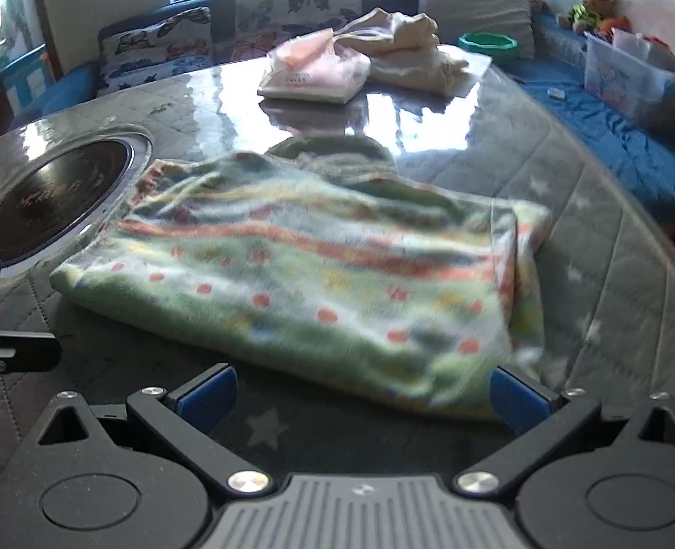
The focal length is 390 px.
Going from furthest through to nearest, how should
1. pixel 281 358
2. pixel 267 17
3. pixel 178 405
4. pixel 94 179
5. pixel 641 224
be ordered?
1. pixel 267 17
2. pixel 94 179
3. pixel 641 224
4. pixel 281 358
5. pixel 178 405

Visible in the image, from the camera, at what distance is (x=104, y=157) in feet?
1.368

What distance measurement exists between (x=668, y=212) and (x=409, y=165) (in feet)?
3.109

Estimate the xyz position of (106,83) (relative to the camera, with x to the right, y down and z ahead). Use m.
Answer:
(-1.145, -0.921, 1.504)

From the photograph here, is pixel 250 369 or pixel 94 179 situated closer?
pixel 250 369

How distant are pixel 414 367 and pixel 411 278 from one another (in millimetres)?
55

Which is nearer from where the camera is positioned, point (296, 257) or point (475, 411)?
point (475, 411)

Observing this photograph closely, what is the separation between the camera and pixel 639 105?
98.3cm

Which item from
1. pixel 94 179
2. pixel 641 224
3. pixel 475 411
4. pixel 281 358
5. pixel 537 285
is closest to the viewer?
pixel 475 411

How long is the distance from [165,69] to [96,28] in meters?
0.699

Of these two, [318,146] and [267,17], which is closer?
[318,146]

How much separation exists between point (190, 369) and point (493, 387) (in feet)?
0.520

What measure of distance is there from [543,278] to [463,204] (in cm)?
7.3

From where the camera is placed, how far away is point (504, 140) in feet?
1.157

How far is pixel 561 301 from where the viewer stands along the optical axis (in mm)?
215

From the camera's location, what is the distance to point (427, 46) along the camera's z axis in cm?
48.7

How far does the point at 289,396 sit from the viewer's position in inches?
7.51

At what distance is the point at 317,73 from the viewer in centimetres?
40.3

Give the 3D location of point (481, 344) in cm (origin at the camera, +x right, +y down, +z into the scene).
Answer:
(6.7, 3.3, 17.4)

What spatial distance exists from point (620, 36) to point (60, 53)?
2828mm

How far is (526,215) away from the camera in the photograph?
238 millimetres

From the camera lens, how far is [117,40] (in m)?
1.516

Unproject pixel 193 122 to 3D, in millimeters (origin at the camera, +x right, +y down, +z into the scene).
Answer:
(-180, -186, 436)
